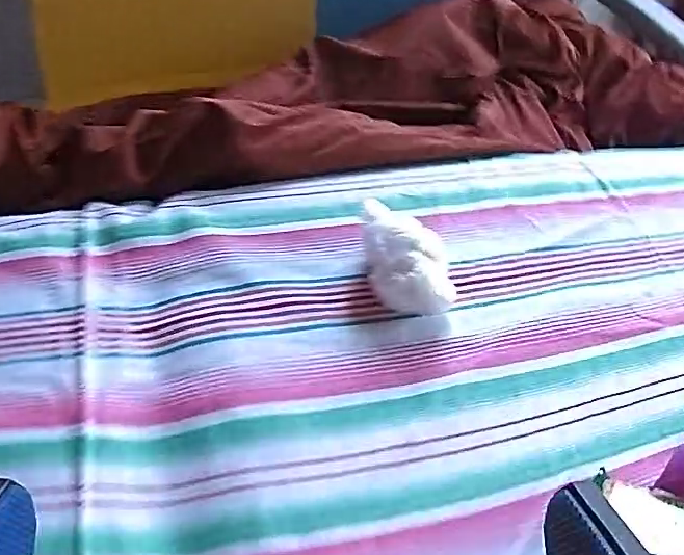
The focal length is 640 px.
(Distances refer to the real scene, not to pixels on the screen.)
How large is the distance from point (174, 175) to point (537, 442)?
10.10 inches

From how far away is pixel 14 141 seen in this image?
0.404 m

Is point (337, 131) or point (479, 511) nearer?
point (479, 511)

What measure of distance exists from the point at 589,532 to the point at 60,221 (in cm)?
33.9

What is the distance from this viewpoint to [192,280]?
329 mm

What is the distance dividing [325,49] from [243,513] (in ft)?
1.457

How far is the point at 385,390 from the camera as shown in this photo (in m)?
0.296

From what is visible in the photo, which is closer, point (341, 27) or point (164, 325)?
point (164, 325)

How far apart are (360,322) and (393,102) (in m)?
0.256

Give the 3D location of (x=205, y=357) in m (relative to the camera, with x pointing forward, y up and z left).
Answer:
(0.299, -0.038, 0.065)

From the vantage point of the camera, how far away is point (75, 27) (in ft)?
2.377

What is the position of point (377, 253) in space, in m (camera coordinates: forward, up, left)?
(0.316, 0.012, -0.018)

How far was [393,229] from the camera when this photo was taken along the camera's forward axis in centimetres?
31.8

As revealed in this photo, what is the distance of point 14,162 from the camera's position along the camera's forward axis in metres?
0.389

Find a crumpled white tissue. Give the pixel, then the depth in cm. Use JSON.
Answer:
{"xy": [408, 259], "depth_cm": 31.3}

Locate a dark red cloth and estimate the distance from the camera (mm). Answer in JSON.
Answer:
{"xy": [293, 113], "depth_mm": 409}

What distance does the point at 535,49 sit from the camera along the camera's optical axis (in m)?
0.574

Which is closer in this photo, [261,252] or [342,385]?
[342,385]

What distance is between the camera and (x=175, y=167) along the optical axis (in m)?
0.376
